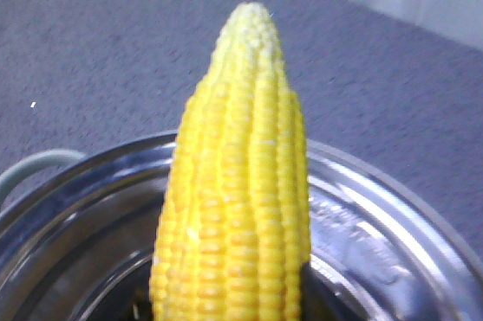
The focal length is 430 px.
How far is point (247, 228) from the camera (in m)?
0.094
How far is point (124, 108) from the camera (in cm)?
44.4
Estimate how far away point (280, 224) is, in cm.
9.8
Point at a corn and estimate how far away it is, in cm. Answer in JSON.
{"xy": [231, 248], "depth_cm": 9.3}
